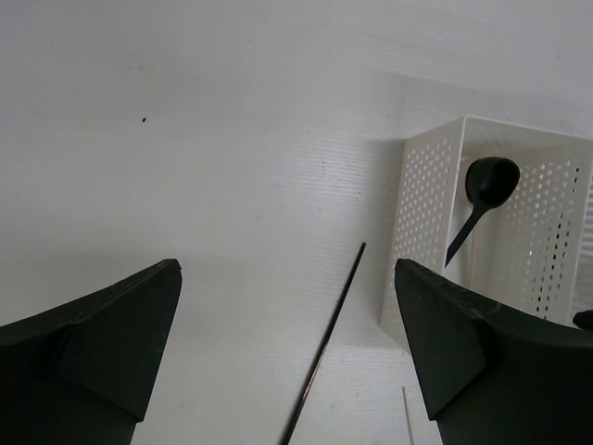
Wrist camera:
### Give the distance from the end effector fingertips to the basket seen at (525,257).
11.6 in

